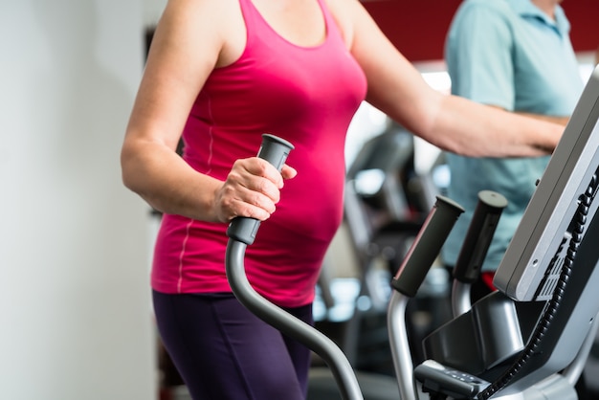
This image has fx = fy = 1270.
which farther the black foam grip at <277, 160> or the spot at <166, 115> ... The spot at <166, 115>.
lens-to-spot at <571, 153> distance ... 1.54 meters.
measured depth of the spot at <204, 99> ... 1.97 meters.
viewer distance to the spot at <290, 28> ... 2.04 meters.
